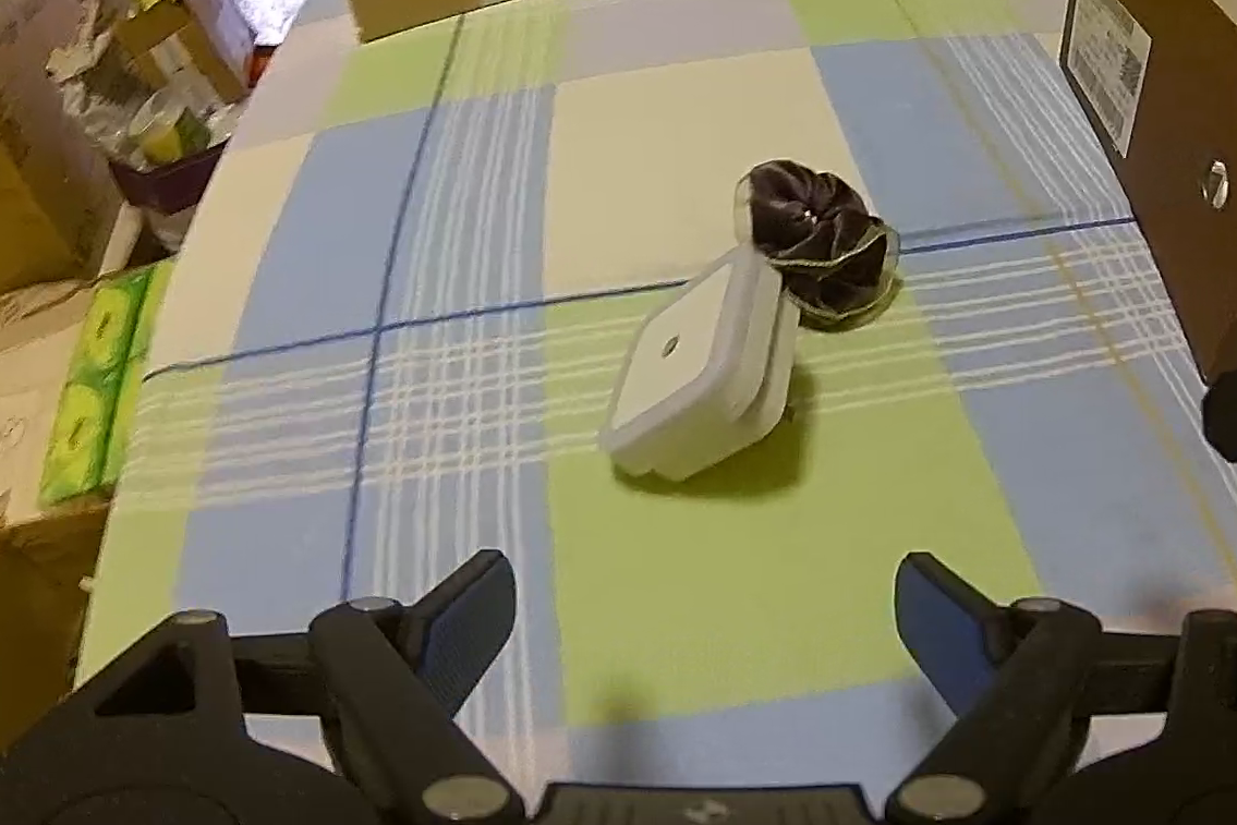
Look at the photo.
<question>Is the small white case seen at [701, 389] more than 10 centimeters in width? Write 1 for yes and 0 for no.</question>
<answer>0</answer>
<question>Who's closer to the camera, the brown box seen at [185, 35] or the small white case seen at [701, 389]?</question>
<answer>Going with the small white case.</answer>
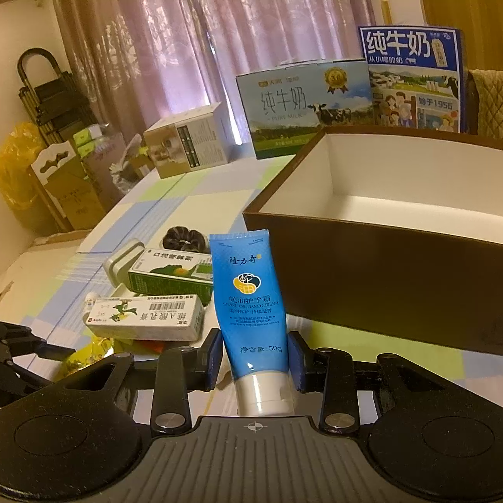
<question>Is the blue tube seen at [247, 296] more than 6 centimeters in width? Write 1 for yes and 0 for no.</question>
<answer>0</answer>
